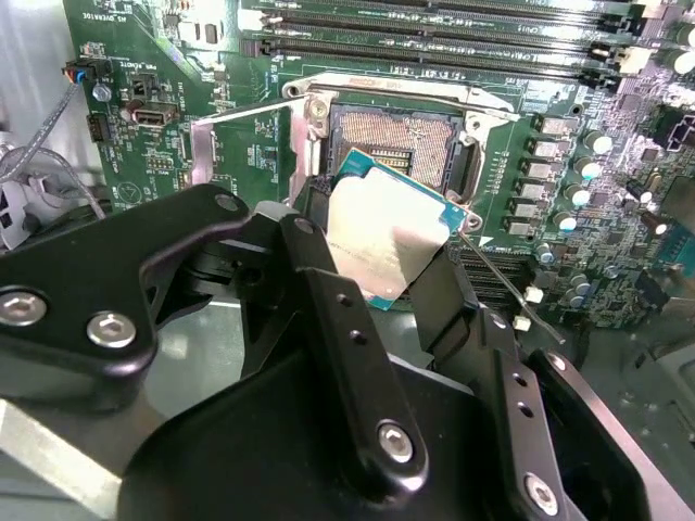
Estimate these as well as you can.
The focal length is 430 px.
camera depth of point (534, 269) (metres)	0.219
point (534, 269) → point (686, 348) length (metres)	0.074
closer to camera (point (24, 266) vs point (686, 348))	point (24, 266)
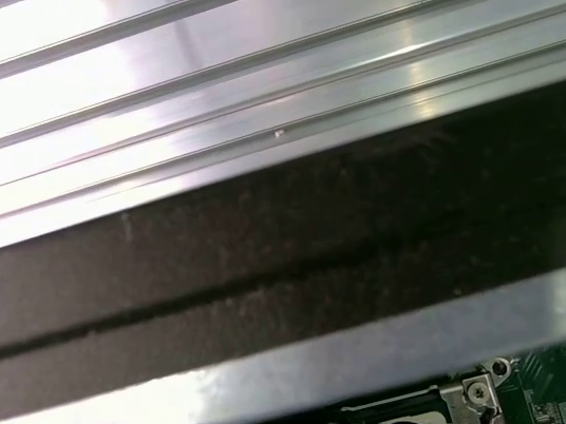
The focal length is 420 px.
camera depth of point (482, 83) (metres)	0.204
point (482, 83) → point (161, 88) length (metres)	0.157
